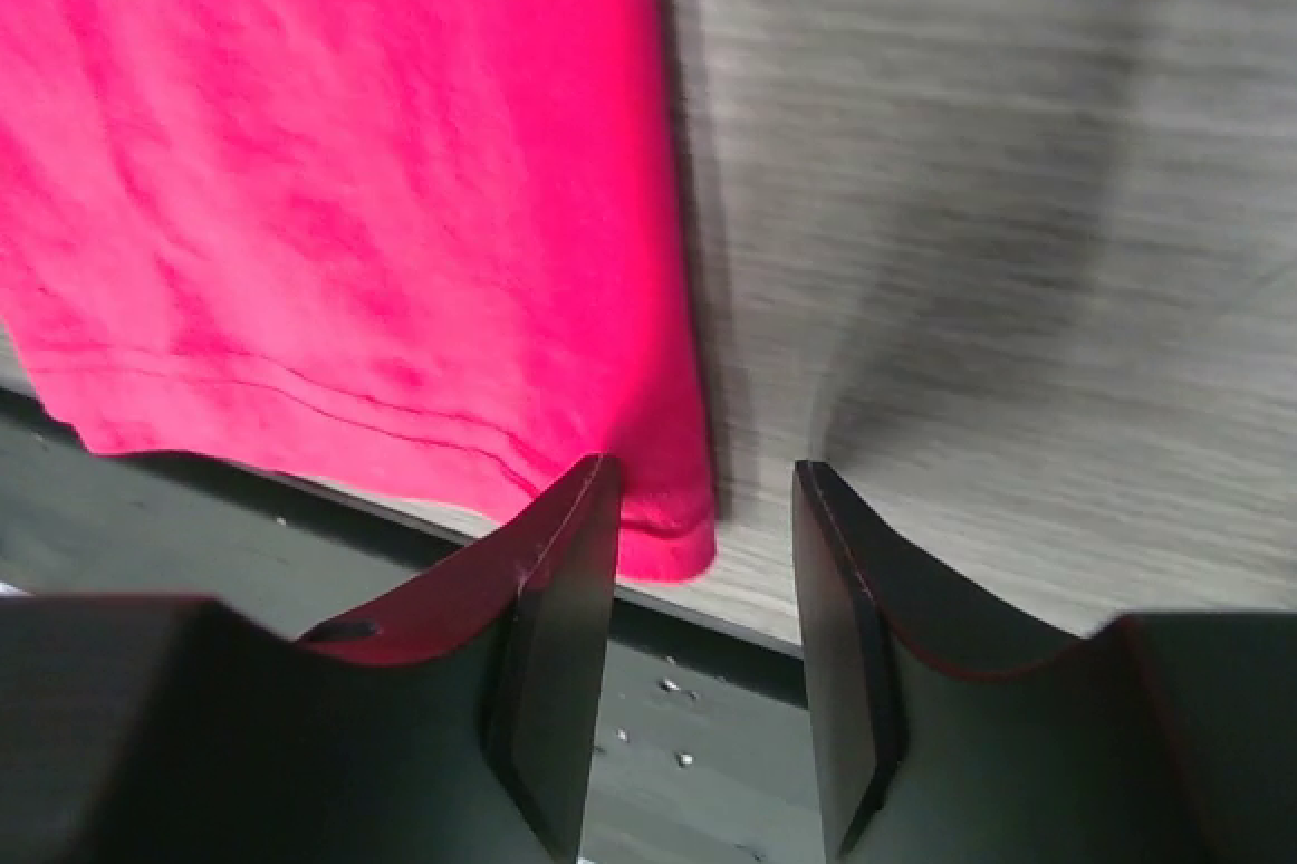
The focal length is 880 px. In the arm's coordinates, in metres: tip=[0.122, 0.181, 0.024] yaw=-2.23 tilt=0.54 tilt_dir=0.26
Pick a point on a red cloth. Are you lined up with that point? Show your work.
Red cloth: at (340, 210)
Going straight down, the gripper lands at: (730, 436)
Error right in the picture ≈ -0.077 m
Error up in the picture ≈ 0.033 m
Picture right, in the arm's axes = (cos(yaw), sin(yaw)) = (cos(-2.23), sin(-2.23)) = (-0.612, -0.790)
Picture up, in the arm's axes = (-sin(yaw), cos(yaw)) = (0.790, -0.612)
Move = error right × picture right + error up × picture up = -0.077 × (-0.612, -0.790) + 0.033 × (0.790, -0.612) = (0.073, 0.041) m
Target = tip + move = (0.122, 0.181) + (0.073, 0.041) = (0.195, 0.222) m
Length of the move = √(0.073² + 0.041²) = 0.084 m
Lined up (within 0.02 m)? 0.084 ≥ 0.02, so no
